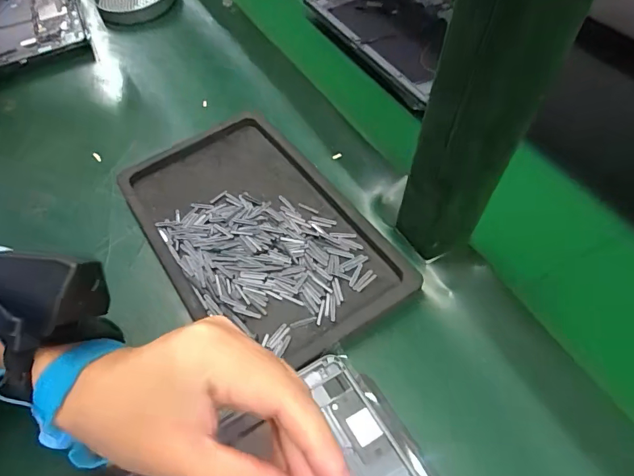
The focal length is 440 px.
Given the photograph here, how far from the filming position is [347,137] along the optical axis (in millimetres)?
424

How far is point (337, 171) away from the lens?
417 mm

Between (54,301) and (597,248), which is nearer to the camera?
(54,301)

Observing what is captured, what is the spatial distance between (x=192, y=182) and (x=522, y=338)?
29.5 centimetres

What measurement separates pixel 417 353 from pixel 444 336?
23 mm

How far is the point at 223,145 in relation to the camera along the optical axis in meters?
0.423

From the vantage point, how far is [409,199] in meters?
0.322

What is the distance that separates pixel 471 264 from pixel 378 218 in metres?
0.082

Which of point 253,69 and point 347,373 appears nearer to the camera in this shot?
point 347,373

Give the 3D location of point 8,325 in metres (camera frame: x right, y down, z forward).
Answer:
(-0.144, 0.041, 0.189)

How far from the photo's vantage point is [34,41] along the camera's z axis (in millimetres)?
536

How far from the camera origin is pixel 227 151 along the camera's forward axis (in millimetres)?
420

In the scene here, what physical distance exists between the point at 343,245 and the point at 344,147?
0.117 metres

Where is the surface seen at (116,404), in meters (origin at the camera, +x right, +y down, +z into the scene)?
(-0.085, 0.071, 0.176)

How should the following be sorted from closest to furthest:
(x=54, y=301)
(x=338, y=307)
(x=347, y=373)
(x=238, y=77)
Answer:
(x=54, y=301) → (x=347, y=373) → (x=338, y=307) → (x=238, y=77)

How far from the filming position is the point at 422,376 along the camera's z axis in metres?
0.299

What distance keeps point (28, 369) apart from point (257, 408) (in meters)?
0.124

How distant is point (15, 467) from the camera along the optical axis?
0.855 feet

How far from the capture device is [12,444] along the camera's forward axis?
26.6cm

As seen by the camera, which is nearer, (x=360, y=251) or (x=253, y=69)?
(x=360, y=251)

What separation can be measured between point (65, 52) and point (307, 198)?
15.58 inches

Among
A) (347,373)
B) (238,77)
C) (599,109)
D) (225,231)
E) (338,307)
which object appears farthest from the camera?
(238,77)

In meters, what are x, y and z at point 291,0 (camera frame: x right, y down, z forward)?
(-0.045, -0.409, 0.752)
